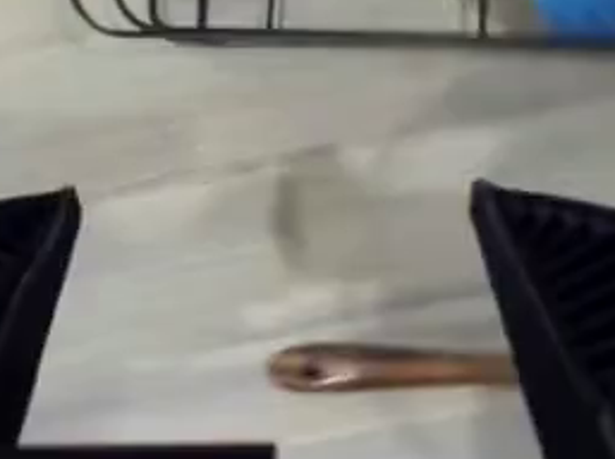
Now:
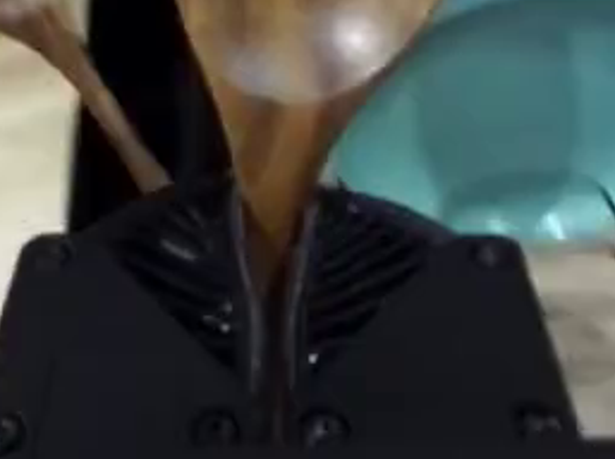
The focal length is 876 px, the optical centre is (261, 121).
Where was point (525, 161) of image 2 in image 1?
out of view
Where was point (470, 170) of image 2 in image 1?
out of view
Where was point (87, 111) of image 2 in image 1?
out of view
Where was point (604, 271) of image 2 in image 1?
out of view
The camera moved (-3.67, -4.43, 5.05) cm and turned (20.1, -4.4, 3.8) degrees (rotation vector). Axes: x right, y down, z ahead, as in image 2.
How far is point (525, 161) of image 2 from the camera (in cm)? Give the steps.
Match in image 1: out of view, so can't triangulate
Depth by eye ≈ 41.9 cm
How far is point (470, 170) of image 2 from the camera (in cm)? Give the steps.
Match in image 1: out of view, so can't triangulate
Depth by eye ≈ 42.6 cm
